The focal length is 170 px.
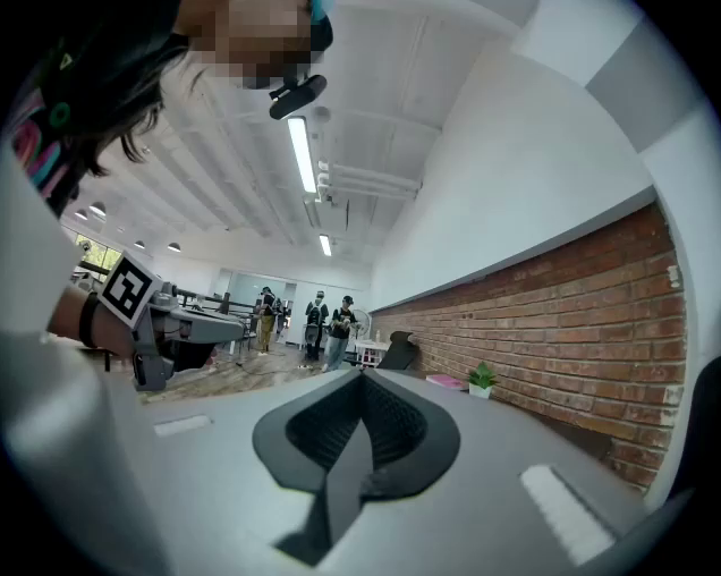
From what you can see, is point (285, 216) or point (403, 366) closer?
point (403, 366)

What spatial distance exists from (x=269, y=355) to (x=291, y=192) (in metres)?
3.449

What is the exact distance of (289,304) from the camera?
15.986 ft

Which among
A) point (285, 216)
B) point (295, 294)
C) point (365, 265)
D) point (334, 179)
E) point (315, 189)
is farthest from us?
point (365, 265)

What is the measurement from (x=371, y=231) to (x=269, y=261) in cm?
299.7

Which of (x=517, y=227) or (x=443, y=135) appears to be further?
(x=443, y=135)

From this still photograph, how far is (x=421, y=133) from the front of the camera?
1.440 metres

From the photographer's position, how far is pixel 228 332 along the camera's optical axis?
0.179 meters

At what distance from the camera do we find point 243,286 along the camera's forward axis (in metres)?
4.573

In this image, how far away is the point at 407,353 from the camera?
5.507ft

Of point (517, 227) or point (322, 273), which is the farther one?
point (322, 273)

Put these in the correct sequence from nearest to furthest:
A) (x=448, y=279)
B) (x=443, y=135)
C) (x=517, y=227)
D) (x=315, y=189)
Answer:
1. (x=517, y=227)
2. (x=448, y=279)
3. (x=443, y=135)
4. (x=315, y=189)

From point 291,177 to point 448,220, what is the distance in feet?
8.315

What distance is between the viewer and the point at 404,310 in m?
2.400

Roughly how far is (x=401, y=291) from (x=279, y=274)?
3.746m

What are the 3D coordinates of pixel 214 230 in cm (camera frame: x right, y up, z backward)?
(-431.8, 167.6, -399.4)

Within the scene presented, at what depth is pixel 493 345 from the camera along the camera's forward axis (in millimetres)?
759

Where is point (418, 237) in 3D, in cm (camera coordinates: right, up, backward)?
(66.6, 57.6, -183.3)

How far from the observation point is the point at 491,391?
2.237 feet

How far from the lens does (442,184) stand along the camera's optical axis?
1305 millimetres

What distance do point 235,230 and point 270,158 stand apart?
3207mm

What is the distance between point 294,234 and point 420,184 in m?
3.458

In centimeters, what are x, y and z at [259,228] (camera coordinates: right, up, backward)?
(-254.4, 148.2, -376.5)
